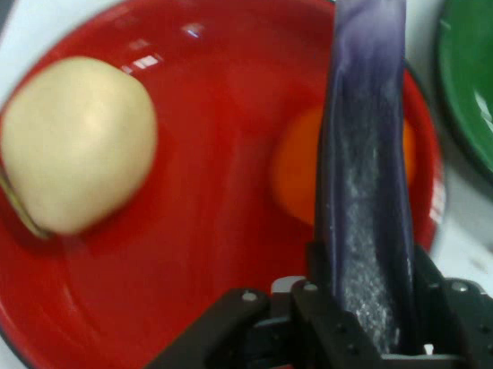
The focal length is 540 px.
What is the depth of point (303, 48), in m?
0.320
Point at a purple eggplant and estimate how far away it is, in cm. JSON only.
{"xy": [363, 223], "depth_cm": 16.4}
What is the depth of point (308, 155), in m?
0.260
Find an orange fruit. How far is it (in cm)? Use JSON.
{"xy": [293, 168], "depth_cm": 26.6}
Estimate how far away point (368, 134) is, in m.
0.174
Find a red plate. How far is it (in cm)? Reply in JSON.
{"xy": [229, 55], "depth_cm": 33.0}
